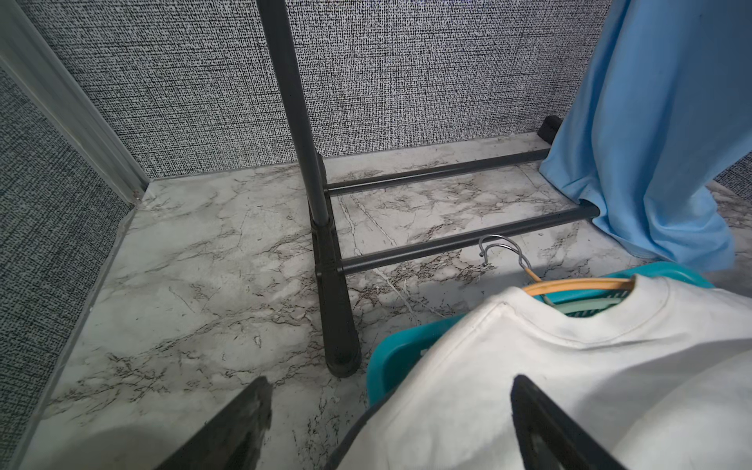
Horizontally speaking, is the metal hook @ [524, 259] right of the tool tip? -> yes
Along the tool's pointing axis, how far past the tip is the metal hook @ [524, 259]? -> Approx. 272 millimetres.
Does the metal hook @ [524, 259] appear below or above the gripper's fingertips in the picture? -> Above.
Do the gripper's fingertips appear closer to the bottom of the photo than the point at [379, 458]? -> No.
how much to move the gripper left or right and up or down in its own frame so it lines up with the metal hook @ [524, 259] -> Right 208 millimetres; down 112 millimetres.
